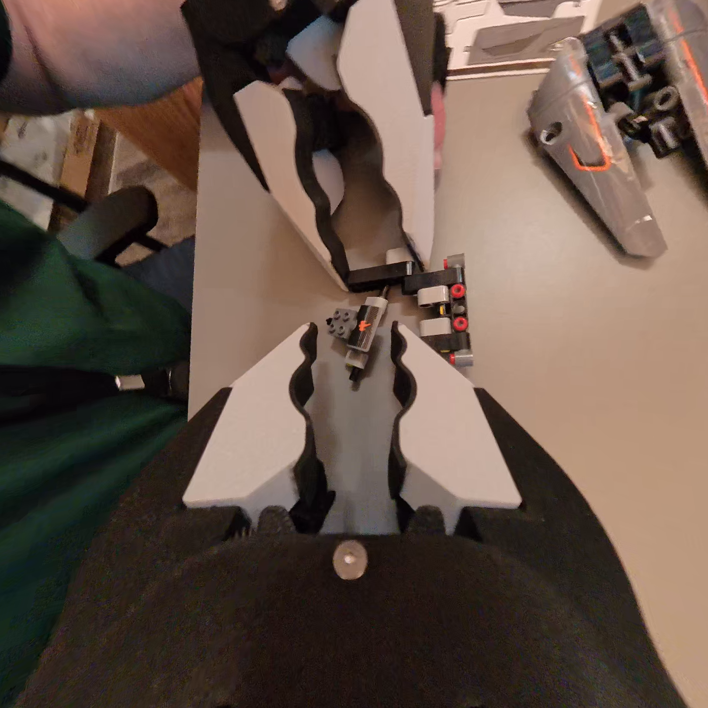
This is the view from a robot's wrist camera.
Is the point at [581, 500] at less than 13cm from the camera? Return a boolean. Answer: true
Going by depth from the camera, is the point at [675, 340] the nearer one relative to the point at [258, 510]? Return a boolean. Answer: false
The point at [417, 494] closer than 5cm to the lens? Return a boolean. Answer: false
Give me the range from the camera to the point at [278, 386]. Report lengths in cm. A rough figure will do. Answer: 9cm
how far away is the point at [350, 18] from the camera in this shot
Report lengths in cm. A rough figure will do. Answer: 11cm
